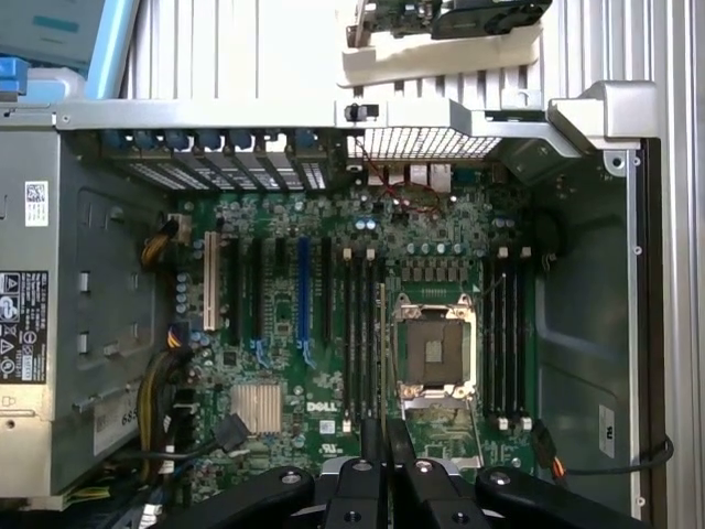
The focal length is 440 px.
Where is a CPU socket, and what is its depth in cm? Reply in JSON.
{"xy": [434, 335], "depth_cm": 38.9}
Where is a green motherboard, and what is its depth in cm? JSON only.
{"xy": [297, 285], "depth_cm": 38.7}
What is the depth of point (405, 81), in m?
0.418
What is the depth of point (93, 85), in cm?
37.6
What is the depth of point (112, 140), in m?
0.270
